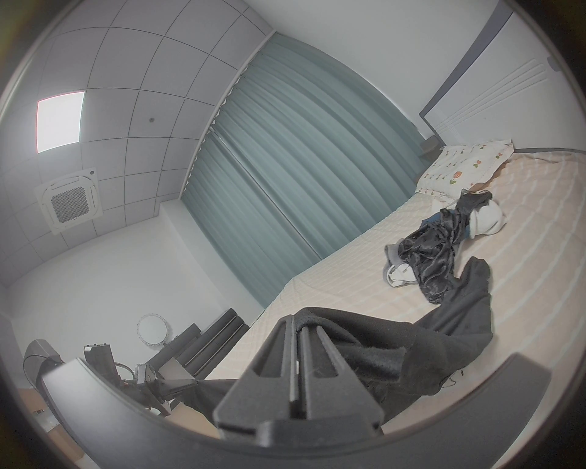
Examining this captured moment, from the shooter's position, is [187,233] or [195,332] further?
[187,233]

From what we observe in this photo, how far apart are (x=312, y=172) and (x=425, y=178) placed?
109.3cm

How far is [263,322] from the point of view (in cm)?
112.3

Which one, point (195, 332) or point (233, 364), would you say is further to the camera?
point (195, 332)

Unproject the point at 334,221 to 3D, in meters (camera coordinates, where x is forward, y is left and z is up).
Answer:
(1.732, -0.471, 0.150)

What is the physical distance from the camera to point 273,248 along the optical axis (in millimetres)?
2211

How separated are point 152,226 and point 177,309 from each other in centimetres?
167.6

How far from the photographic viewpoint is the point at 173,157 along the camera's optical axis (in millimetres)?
1978

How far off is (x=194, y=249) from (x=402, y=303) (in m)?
3.027

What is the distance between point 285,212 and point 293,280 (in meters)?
0.820

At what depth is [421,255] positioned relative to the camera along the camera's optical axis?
371mm

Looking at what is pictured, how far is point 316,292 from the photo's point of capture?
967 millimetres

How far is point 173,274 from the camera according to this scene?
7.478ft

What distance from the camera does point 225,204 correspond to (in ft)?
7.688

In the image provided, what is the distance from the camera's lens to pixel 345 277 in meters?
0.861

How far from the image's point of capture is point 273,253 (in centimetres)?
223.9

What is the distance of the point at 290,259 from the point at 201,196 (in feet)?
6.377

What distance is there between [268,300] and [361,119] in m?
2.883

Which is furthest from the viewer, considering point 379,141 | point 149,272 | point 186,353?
point 149,272

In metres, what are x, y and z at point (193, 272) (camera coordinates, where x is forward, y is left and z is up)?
(2.550, 1.810, -0.684)

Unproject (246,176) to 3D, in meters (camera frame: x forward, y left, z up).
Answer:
(2.011, 0.626, 0.780)

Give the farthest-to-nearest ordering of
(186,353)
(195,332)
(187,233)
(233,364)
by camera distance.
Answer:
(187,233), (195,332), (186,353), (233,364)

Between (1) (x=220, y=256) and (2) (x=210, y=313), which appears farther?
(1) (x=220, y=256)
